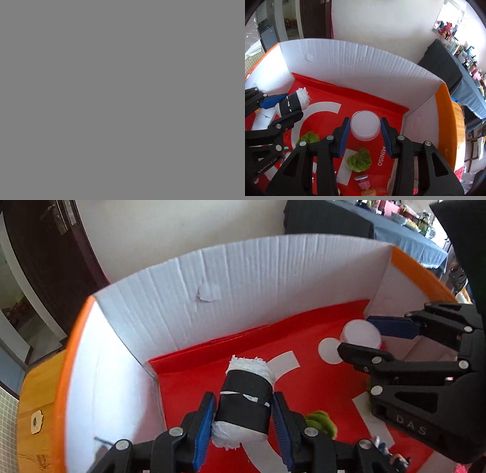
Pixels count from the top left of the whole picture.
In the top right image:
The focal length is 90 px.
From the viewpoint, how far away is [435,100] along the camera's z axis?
3.75 inches

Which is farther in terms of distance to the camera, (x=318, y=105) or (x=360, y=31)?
(x=360, y=31)

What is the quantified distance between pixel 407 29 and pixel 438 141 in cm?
112.5

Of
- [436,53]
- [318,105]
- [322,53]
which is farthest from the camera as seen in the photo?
[436,53]

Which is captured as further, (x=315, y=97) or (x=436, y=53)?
(x=436, y=53)

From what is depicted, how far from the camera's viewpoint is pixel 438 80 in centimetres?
8.7

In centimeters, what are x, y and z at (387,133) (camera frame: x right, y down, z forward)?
(2.2, 3.7, 8.5)

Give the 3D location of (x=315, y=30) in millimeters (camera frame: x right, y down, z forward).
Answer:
(-600, -808, 809)

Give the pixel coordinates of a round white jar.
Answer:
(365, 127)

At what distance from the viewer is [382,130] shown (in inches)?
3.98

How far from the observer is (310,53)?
0.115m

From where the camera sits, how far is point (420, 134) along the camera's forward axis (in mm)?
105

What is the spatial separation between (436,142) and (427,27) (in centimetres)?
115.6

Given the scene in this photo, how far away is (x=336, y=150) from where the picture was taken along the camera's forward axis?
0.216 ft

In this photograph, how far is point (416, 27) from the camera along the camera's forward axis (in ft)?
2.263

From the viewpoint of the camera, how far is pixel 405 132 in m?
0.143

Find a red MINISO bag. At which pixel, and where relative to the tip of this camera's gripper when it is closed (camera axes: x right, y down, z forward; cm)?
(329, 108), offset (-6.6, -1.3, 3.2)

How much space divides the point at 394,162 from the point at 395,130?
0.281 ft

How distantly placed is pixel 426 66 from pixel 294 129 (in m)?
1.177
